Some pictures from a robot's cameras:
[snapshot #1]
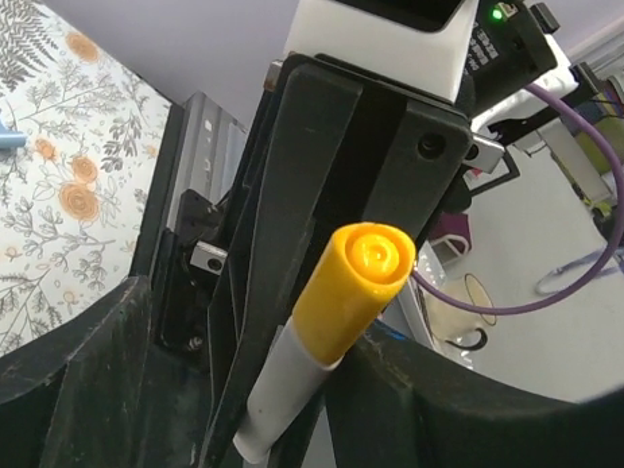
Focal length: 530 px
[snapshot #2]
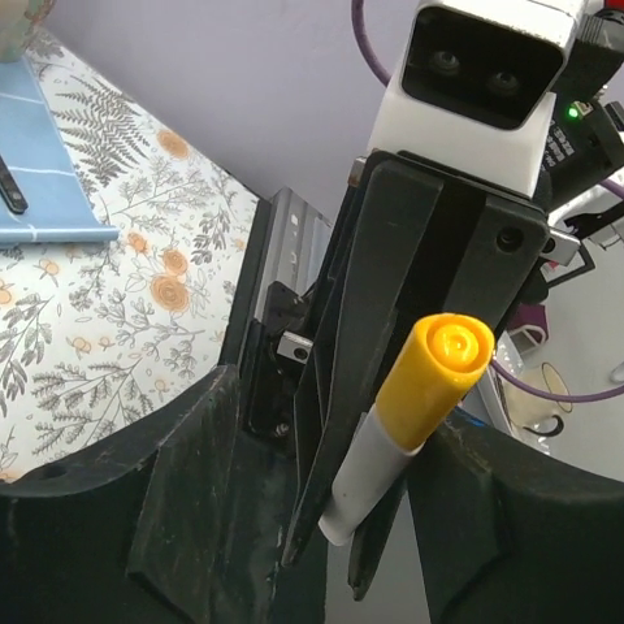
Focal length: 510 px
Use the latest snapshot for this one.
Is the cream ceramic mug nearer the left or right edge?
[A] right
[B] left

A

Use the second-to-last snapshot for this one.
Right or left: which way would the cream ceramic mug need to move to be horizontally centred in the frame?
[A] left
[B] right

A

